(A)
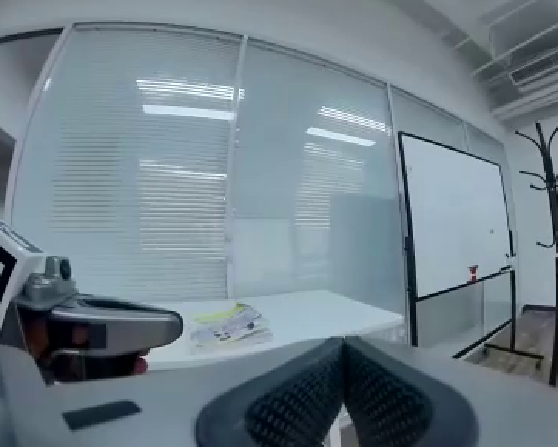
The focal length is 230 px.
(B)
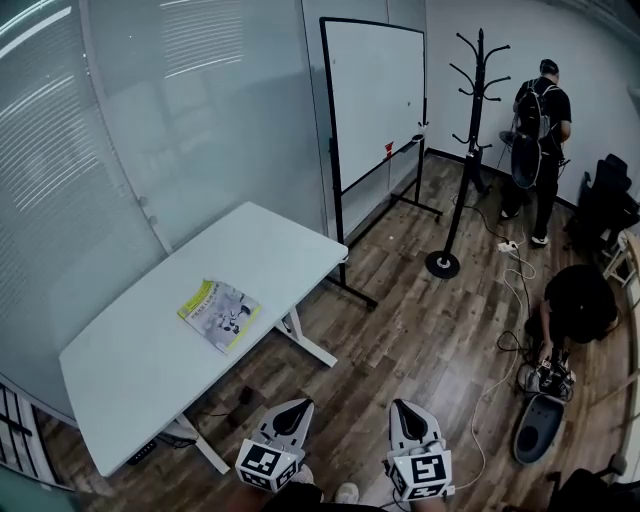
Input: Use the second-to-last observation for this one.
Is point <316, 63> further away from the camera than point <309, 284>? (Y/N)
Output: Y
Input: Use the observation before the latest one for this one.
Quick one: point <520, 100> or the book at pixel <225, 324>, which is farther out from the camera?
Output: point <520, 100>
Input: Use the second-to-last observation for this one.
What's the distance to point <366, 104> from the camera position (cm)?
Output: 142.0
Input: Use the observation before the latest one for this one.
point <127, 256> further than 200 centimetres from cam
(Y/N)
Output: N
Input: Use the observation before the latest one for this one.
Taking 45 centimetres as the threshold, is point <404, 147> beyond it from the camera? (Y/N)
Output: Y
